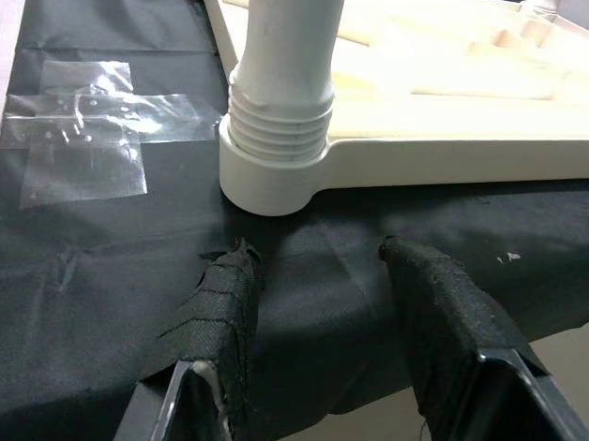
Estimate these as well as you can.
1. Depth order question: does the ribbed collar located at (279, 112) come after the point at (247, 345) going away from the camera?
yes
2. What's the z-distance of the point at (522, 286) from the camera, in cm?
approximately 18.9 centimeters
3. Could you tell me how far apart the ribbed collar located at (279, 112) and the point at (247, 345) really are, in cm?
approximately 9.2 centimeters
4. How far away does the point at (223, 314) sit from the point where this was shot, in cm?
approximately 7.0 centimeters
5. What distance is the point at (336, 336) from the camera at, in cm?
approximately 14.8 centimeters
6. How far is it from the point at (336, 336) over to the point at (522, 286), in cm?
approximately 10.7 centimeters
